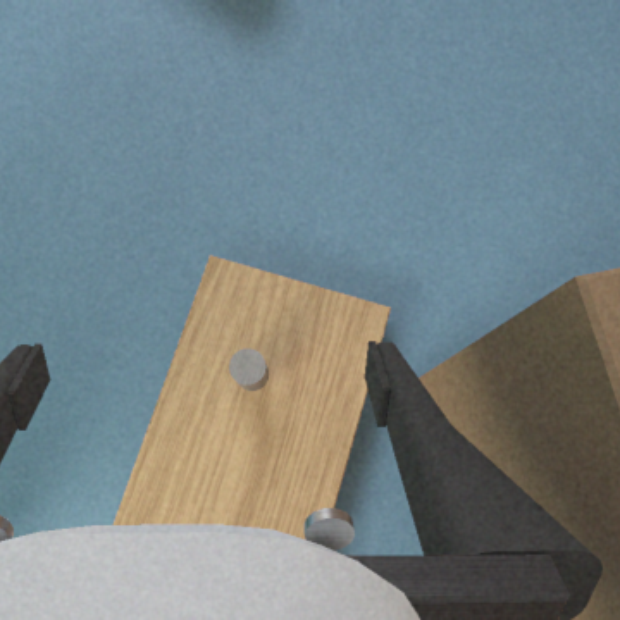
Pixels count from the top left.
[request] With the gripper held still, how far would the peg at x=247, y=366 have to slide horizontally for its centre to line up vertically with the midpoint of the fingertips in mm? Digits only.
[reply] 11
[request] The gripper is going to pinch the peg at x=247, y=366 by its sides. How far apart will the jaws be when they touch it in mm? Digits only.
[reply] 13
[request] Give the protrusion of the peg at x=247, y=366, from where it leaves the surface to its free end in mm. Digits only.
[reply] 20
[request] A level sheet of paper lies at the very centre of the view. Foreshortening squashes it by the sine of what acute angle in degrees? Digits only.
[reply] 76
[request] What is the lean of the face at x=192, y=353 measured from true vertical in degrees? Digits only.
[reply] 90
